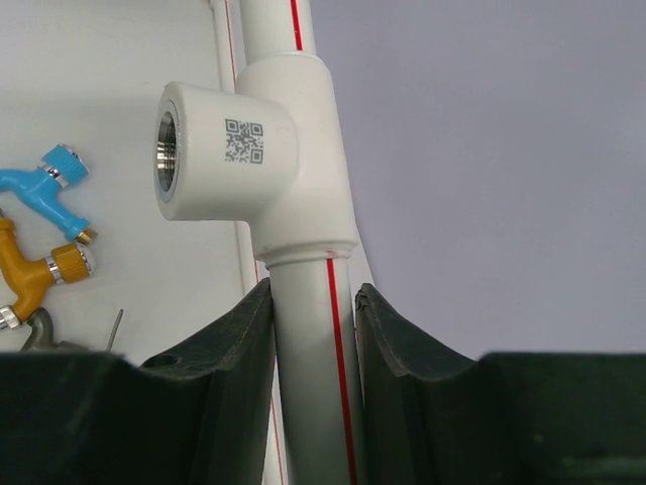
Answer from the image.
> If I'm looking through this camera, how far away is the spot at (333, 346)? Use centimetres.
11.8 cm
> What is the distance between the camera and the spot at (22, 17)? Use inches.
16.9 in
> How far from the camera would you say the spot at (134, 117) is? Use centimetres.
48.5 cm
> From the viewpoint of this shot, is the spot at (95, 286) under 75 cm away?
yes
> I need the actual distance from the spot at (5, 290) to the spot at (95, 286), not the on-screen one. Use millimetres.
76 mm
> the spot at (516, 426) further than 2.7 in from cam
no
